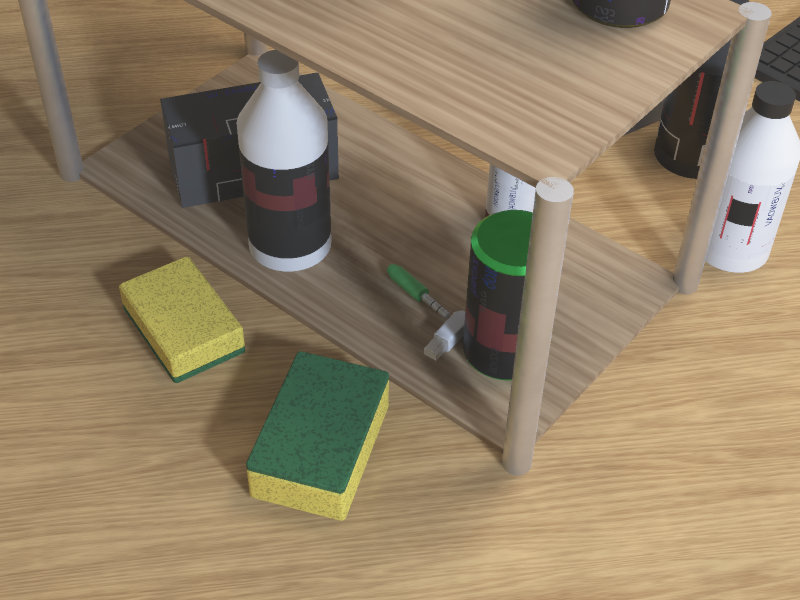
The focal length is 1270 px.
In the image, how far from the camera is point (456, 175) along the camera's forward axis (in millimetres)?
1125

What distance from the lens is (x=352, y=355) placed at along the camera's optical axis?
98.6 cm

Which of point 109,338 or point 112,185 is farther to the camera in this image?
point 112,185

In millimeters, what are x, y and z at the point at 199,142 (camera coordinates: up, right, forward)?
(130, -165, 1045)

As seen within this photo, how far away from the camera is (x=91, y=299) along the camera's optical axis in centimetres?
102.4

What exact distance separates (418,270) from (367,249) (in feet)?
0.159

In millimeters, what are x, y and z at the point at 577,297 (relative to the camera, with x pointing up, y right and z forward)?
(2, 143, 1025)

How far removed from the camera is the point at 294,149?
3.112ft

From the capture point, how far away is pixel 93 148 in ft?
3.780

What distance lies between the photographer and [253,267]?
3.422 ft

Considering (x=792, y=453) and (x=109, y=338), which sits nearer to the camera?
(x=792, y=453)

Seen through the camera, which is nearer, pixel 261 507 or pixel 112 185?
pixel 261 507

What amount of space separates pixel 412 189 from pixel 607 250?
0.179 m

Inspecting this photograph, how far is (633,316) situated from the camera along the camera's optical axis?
3.320ft

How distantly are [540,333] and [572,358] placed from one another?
0.187m

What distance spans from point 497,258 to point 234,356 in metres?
0.232

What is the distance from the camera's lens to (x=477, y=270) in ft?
2.940
